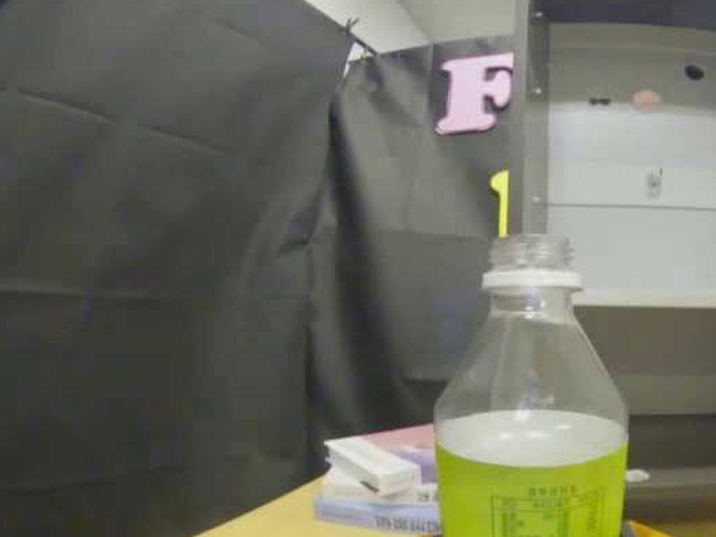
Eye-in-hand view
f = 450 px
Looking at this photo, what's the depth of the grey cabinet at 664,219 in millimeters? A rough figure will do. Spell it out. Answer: five hundred sixty-nine millimetres
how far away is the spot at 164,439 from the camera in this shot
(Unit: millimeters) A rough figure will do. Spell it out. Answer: eight hundred thirty-eight millimetres
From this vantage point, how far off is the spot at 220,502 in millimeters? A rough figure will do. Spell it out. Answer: eight hundred eighty-seven millimetres
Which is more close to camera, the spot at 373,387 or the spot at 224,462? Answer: the spot at 224,462
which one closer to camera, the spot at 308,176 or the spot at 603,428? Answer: the spot at 603,428
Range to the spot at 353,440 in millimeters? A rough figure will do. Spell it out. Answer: six hundred sixty-seven millimetres
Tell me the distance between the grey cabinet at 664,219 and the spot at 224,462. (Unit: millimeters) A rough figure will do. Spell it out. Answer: one thousand ninety-five millimetres
